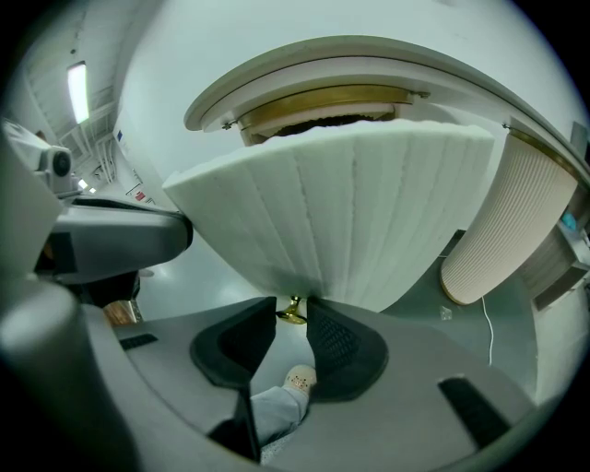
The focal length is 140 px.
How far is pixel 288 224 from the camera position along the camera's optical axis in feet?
0.255

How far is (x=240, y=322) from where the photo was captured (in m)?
0.067

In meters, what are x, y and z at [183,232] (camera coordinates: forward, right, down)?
(0.089, -0.084, 0.000)

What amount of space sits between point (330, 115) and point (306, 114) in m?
0.032

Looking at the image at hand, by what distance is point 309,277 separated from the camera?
96mm

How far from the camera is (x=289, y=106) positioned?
0.474ft

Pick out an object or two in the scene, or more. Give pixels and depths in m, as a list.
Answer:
- small brass knob [290,313]: 0.106 m

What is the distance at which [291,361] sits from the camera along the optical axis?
466mm

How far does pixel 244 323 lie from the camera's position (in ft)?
0.230

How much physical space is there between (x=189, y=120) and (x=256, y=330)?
0.265 m

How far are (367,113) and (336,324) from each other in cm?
25.1

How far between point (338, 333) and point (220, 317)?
2.68 inches

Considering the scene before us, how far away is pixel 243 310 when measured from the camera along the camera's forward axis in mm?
80

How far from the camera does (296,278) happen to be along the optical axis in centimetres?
9.8

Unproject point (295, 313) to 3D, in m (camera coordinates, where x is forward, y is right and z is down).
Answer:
(0.106, 0.000, 0.067)

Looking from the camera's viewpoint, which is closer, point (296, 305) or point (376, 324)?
point (376, 324)
